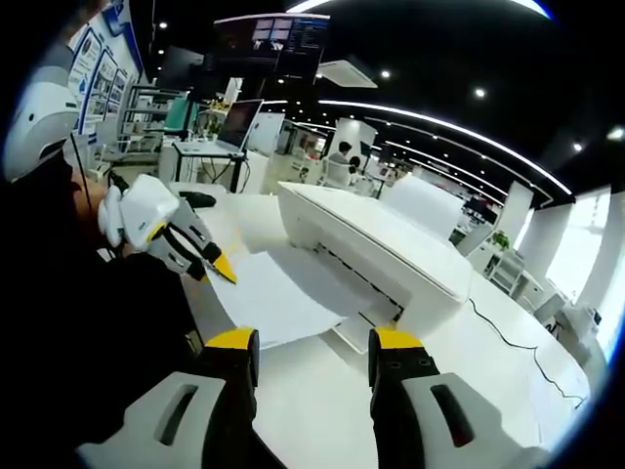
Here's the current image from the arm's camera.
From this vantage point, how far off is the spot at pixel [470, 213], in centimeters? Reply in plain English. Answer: The spot at pixel [470, 213] appears at a camera distance of 419.9 centimeters.
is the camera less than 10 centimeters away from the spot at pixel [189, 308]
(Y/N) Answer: N
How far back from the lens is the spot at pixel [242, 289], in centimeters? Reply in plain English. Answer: In camera coordinates, the spot at pixel [242, 289] has a depth of 26.6 centimeters.
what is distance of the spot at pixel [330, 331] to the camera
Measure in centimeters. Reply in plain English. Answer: Relative to the camera, the spot at pixel [330, 331] sits at a depth of 29.4 centimeters.
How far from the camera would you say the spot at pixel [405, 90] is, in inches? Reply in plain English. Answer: The spot at pixel [405, 90] has a depth from the camera of 109.8 inches.
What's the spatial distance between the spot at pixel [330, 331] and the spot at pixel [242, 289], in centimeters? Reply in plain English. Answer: As the crow flies, the spot at pixel [330, 331] to the spot at pixel [242, 289] is 14.7 centimeters.
